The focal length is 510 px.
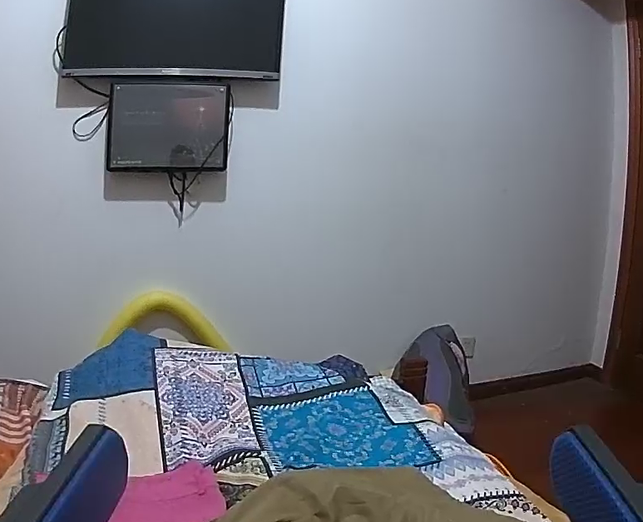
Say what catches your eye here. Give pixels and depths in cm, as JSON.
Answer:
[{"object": "pink garment", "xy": [162, 506], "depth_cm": 62.5}, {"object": "patchwork bed cover", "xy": [337, 415], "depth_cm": 86.1}]

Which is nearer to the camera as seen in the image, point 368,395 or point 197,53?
point 368,395

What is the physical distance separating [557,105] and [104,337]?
212.4 cm

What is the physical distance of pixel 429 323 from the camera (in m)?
2.05

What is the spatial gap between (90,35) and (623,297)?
2.55m

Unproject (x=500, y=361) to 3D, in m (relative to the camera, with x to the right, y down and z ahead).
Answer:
(0.822, 0.461, 2.219)

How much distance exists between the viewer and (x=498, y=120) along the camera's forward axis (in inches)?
78.81

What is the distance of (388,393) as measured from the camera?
93.4 centimetres

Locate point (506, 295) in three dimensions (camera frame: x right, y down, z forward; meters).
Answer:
(0.821, 0.148, 2.158)

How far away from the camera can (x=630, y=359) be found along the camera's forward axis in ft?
7.04

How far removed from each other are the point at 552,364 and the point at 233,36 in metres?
2.08

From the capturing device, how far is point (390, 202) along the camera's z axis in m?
1.91

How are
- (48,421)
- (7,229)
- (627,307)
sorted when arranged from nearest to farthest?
(48,421)
(7,229)
(627,307)

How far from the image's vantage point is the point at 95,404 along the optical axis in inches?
32.50

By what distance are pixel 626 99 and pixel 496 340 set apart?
1.40 m

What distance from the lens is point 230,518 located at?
0.52 m

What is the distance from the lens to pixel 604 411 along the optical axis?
6.564ft

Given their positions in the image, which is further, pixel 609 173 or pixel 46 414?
pixel 609 173
